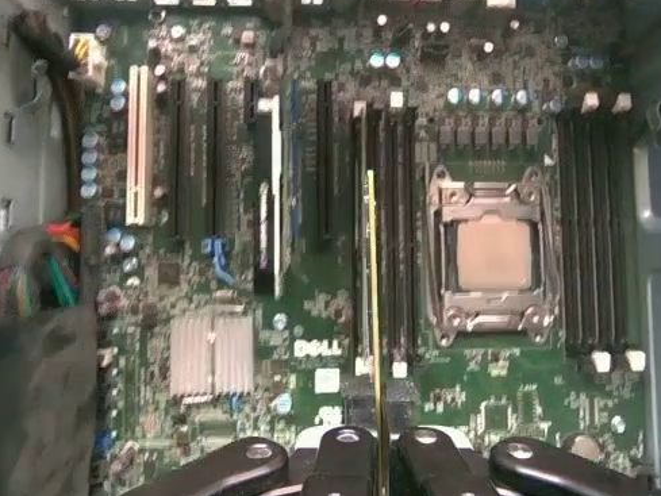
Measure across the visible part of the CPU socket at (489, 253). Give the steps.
Real size ≈ 8.5 cm
Edges: (486, 183), (493, 332)
Size in pixels = √((493 - 486)² + (332 - 183)²) = 149 px
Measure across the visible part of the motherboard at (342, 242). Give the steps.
Real size ≈ 30.6 cm
Edges: (100, 254), (631, 229)
Size in pixels = √((631 - 100)² + (254 - 229)²) = 532 px
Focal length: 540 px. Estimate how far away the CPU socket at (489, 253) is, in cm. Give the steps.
Depth = focal length × real size / size in pixels = 540 × 8.5 / 149 = 30.8 cm
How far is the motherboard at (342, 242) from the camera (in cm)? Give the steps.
Depth = focal length × real size / size in pixels = 540 × 30.6 / 532 = 31.1 cm
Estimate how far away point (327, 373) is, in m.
0.300
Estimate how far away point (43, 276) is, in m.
0.249
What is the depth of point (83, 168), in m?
0.293
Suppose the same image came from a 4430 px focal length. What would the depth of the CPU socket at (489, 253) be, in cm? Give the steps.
Depth = focal length × real size / size in pixels = 4430 × 8.5 / 149 = 252.7 cm
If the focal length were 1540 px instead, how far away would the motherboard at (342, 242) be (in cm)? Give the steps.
Depth = focal length × real size / size in pixels = 1540 × 30.6 / 532 = 88.6 cm
